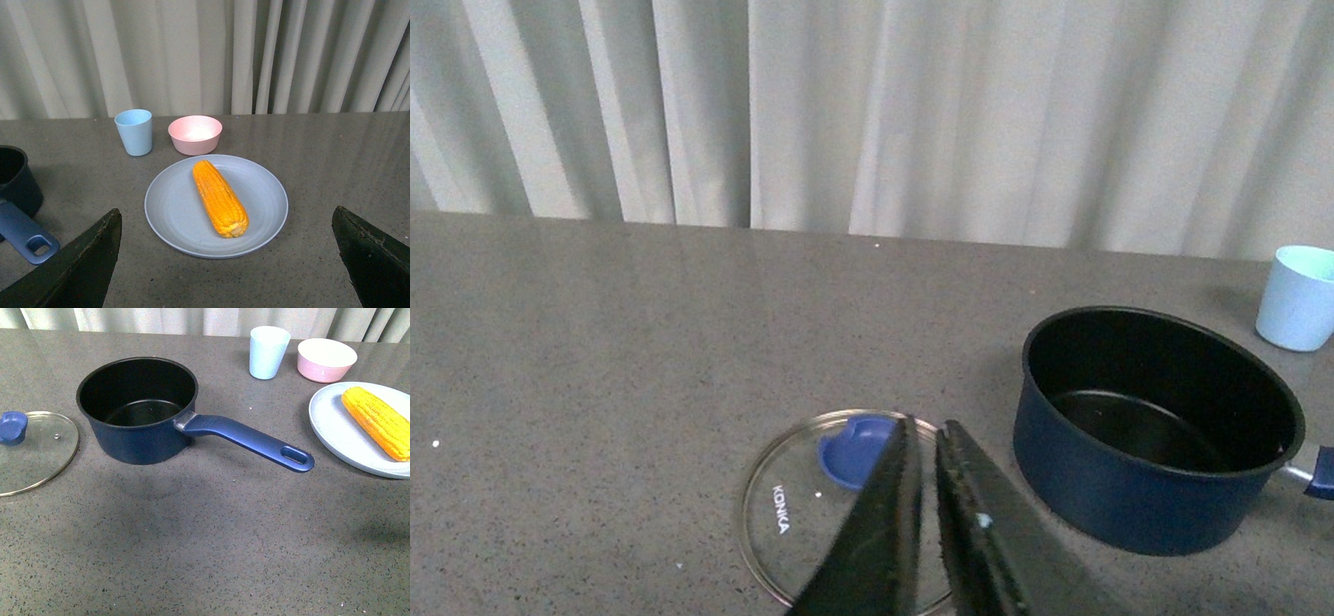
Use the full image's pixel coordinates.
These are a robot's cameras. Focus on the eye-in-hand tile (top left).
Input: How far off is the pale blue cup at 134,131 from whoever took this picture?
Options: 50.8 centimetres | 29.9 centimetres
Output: 50.8 centimetres
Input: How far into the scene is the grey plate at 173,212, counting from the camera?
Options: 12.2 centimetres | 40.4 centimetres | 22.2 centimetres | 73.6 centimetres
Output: 40.4 centimetres
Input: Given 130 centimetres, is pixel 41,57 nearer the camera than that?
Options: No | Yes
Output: Yes
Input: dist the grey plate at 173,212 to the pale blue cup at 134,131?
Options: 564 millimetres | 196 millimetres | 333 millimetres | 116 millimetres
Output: 196 millimetres
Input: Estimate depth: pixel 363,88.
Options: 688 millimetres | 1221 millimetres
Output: 688 millimetres
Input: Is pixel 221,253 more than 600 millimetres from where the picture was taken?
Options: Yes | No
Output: No
